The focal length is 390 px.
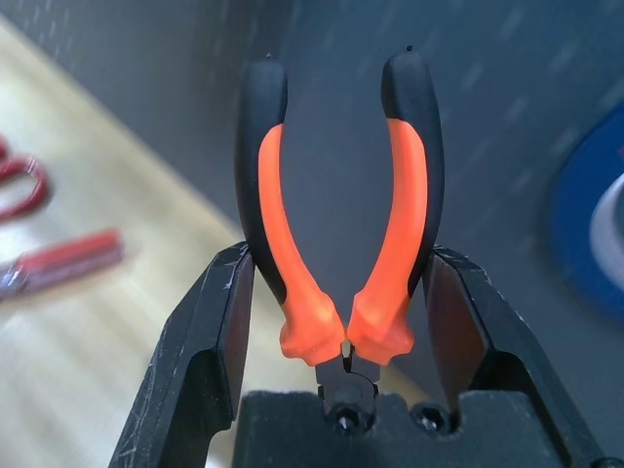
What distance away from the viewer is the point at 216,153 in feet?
0.99

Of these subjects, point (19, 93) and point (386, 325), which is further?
point (19, 93)

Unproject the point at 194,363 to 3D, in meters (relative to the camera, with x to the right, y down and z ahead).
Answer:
(-0.025, 0.029, 0.085)

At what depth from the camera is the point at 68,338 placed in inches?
9.60

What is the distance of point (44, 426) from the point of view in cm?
21.1

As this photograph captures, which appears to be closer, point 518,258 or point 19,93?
point 518,258

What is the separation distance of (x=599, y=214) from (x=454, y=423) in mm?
150

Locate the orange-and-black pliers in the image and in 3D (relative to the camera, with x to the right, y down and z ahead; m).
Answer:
(406, 205), at (0.031, -0.008, 0.119)

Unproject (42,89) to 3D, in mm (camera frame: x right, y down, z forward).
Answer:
(-256, -137, 372)

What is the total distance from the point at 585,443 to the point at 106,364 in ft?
0.82

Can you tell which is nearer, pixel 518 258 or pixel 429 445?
pixel 429 445

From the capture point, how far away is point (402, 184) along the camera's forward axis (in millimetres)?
119

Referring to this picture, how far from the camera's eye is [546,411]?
7.3 centimetres

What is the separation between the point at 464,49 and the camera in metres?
0.17

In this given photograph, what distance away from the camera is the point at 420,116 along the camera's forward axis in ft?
0.37

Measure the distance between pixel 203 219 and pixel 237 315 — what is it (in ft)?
0.82

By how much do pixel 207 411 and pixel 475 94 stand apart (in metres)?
0.17

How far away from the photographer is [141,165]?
356mm
